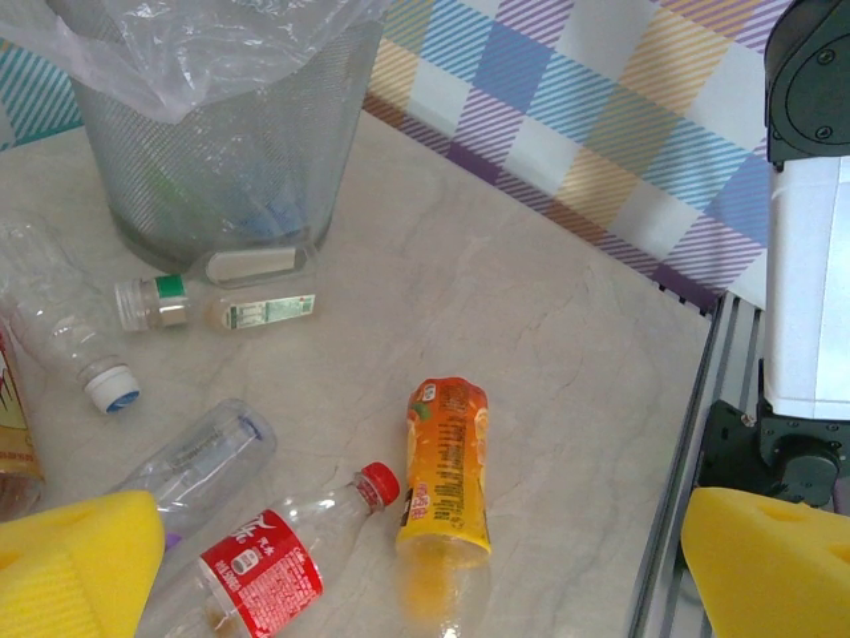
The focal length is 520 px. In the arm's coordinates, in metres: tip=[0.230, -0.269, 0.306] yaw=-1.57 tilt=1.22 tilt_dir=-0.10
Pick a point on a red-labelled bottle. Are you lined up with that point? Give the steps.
Red-labelled bottle: at (264, 565)
Where the gripper would land, going straight down: below the image
Offset right in the image ≈ -0.030 m
Offset up in the image ≈ 0.060 m
Image right, in the arm's axes = (cos(yaw), sin(yaw)) = (cos(-1.57), sin(-1.57)) = (0.001, -1.000)
Image up, in the arm's axes = (-sin(yaw), cos(yaw)) = (1.000, 0.001)
Move = offset right × image right + offset up × image up = -0.030 × (0.001, -1.000) + 0.060 × (1.000, 0.001) = (0.060, 0.030) m
Goal = tip + move = (0.230, -0.269) + (0.060, 0.030) = (0.290, -0.239) m
Distance to move = √(0.060² + 0.030²) = 0.067 m
Lined up (within 0.02 m)? 0.067 ≥ 0.02, so no
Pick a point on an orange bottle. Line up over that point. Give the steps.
Orange bottle: at (446, 464)
Where the gripper would land, going straight down: below the image
Offset right in the image ≈ 0.078 m
Offset up in the image ≈ 0.134 m
Image right, in the arm's axes = (cos(yaw), sin(yaw)) = (cos(-1.57), sin(-1.57)) = (0.001, -1.000)
Image up, in the arm's axes = (-sin(yaw), cos(yaw)) = (1.000, 0.001)
Move = offset right × image right + offset up × image up = 0.078 × (0.001, -1.000) + 0.134 × (1.000, 0.001) = (0.134, -0.078) m
Goal = tip + move = (0.230, -0.269) + (0.134, -0.078) = (0.364, -0.347) m
Distance to move = √(0.134² + (-0.078)²) = 0.155 m
Lined up already (within 0.02 m)? 0.155 ≥ 0.02, so no
